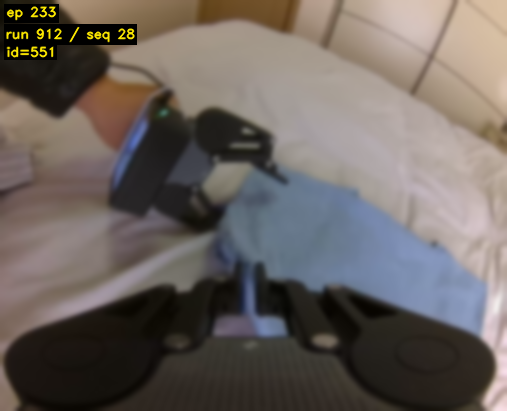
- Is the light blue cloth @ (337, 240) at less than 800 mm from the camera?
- yes
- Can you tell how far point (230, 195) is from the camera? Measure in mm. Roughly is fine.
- about 331 mm
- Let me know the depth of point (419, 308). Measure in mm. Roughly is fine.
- about 276 mm
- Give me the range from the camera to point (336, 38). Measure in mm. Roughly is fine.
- about 1515 mm
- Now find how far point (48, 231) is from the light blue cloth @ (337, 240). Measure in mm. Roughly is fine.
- about 381 mm
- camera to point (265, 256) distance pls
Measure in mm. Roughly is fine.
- about 281 mm
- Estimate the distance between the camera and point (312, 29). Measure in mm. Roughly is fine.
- about 1516 mm
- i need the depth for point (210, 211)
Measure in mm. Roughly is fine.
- about 293 mm
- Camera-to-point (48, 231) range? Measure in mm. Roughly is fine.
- about 238 mm
